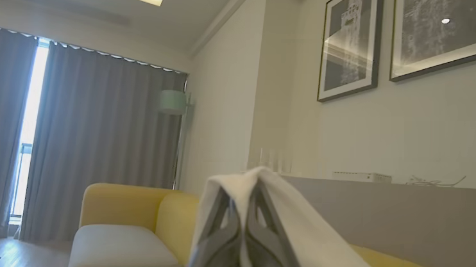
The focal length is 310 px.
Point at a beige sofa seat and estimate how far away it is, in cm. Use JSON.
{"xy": [110, 246], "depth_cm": 181.9}
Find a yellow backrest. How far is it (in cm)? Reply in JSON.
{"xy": [181, 225], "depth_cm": 201.9}
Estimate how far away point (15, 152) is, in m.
3.10
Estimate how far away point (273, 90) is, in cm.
209.6
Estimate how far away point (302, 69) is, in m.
2.09
